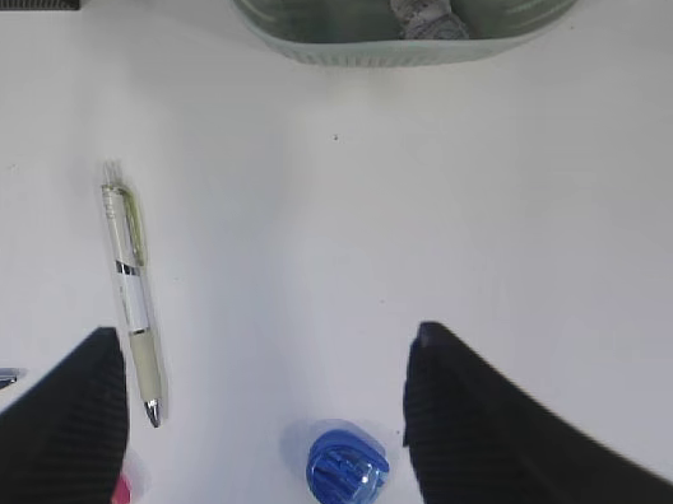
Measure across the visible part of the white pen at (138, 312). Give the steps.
Physical span ≈ 14.9 cm
Opposite edges: (114, 165), (157, 426)
Span in the image = √((157 - 114)² + (426 - 165)²) = 265 px
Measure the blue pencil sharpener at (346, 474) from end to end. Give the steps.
Physical span ≈ 4.1 cm
Opposite edges: (311, 449), (376, 496)
Span in the image = √((376 - 311)² + (496 - 449)²) = 80 px
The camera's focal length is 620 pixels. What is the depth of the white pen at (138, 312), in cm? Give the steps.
Depth = focal length × physical span / span in the image = 620 × 14.9 / 265 = 34.9 cm
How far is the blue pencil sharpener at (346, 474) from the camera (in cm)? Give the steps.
Depth = focal length × physical span / span in the image = 620 × 4.1 / 80 = 31.8 cm
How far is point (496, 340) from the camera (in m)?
0.33
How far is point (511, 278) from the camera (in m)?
0.33
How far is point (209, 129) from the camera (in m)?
0.35
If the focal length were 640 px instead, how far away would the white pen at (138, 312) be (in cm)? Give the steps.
Depth = focal length × physical span / span in the image = 640 × 14.9 / 265 = 36.0 cm
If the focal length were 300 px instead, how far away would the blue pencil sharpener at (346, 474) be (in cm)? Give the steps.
Depth = focal length × physical span / span in the image = 300 × 4.1 / 80 = 15.4 cm
